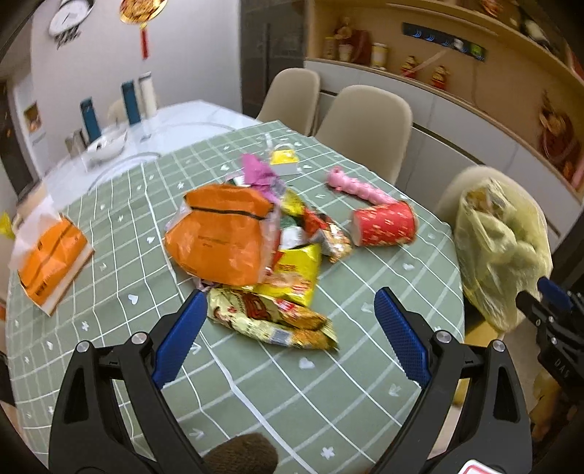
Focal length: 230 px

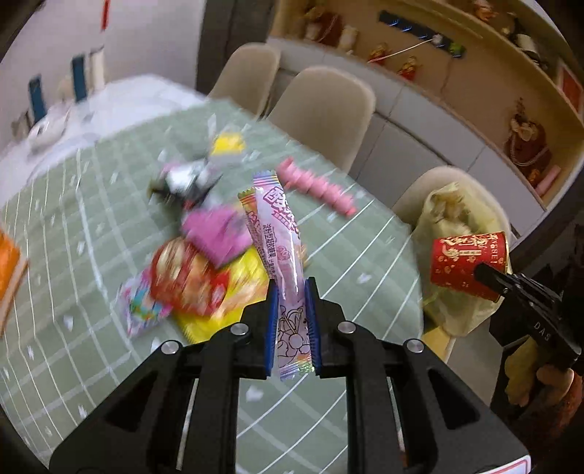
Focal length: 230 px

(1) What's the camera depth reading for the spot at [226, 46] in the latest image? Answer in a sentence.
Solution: Judging by eye, the spot at [226, 46] in the latest image is 113.6 cm from the camera.
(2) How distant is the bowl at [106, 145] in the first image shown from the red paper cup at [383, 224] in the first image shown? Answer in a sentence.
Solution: The direct distance between the red paper cup at [383, 224] in the first image shown and the bowl at [106, 145] in the first image shown works out to 75.8 cm.
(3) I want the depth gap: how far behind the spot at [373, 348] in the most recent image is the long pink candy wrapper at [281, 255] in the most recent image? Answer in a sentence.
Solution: Along the optical axis, the long pink candy wrapper at [281, 255] in the most recent image lies beyond the spot at [373, 348] in the most recent image by 5.4 cm.
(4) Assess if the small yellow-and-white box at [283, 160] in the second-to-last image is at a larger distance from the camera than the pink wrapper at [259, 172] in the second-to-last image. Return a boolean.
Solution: true
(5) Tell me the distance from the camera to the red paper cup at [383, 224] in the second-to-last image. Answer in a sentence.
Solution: The red paper cup at [383, 224] in the second-to-last image sits 28.3 cm from the camera.
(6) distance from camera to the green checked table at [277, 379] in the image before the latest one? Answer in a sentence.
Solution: The camera sees the green checked table at [277, 379] in the image before the latest one at a depth of 19.4 cm.
